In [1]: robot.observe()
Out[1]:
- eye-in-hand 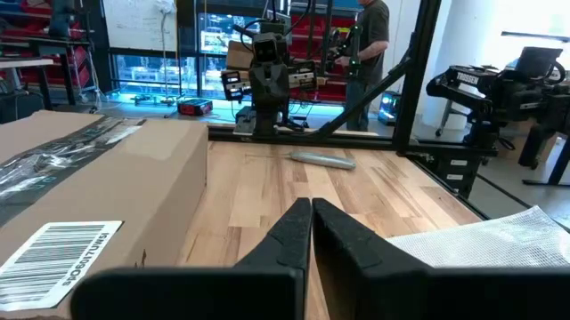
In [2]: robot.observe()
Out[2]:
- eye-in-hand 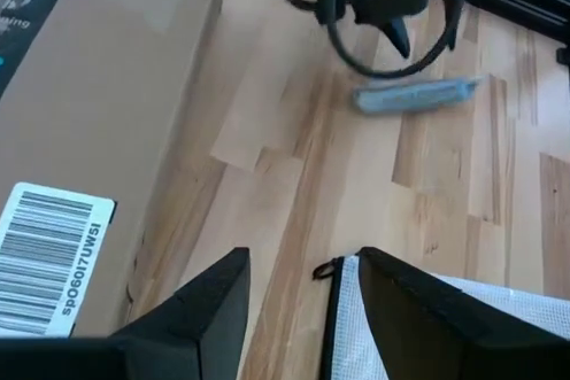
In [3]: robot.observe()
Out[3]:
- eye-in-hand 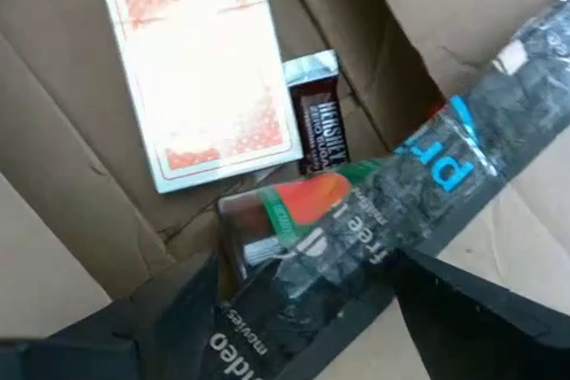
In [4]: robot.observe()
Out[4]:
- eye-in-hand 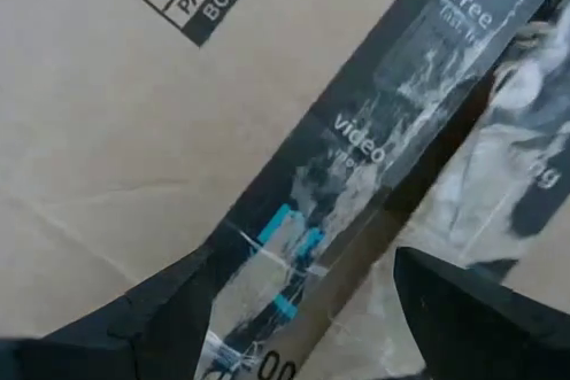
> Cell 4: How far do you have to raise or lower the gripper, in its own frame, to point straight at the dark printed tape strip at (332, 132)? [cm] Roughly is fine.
up: 4
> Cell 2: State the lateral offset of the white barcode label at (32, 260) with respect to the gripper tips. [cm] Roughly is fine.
left: 13
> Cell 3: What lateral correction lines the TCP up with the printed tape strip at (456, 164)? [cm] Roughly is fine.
right: 4
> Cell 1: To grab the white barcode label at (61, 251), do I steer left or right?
left
